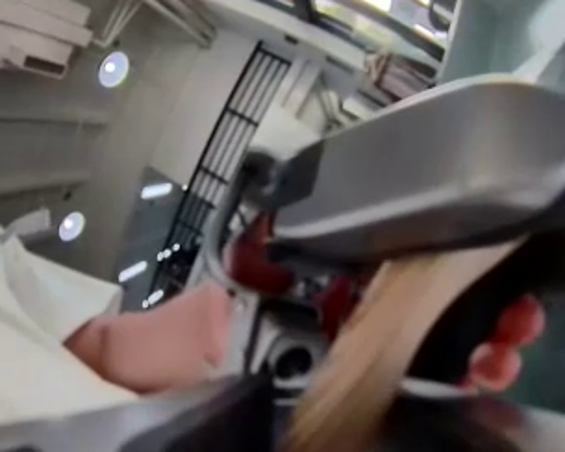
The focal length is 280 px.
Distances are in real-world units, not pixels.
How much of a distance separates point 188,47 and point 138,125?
6.622 feet

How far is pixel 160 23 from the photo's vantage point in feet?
16.653

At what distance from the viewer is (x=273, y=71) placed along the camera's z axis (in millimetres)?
5120

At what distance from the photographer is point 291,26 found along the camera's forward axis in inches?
146.32

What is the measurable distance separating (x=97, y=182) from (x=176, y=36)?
3.885m

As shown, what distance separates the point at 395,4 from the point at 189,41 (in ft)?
15.447

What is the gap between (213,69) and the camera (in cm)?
538.3

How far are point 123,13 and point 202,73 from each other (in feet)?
6.662

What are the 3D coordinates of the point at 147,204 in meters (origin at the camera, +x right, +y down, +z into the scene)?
(-3.271, -0.530, 6.528)

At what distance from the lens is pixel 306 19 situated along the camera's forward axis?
354.6 centimetres

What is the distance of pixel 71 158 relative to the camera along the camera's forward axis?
225.29 inches

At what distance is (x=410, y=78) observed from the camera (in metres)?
2.786

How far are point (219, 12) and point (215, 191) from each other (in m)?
3.458

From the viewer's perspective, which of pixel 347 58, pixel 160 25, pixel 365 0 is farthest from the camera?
pixel 160 25

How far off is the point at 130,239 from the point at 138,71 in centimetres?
401.3

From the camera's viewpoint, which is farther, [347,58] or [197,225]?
[197,225]

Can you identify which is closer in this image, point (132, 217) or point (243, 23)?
point (243, 23)

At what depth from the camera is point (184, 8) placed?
4.137 meters

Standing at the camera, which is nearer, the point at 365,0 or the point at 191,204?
the point at 365,0

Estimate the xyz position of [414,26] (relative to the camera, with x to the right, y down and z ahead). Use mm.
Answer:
(1319, -2125, 2405)

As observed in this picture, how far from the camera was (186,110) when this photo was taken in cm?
565.6

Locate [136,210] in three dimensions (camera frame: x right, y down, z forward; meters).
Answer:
(-3.604, -0.407, 6.592)

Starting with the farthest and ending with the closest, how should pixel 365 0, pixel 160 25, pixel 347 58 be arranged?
pixel 160 25
pixel 347 58
pixel 365 0
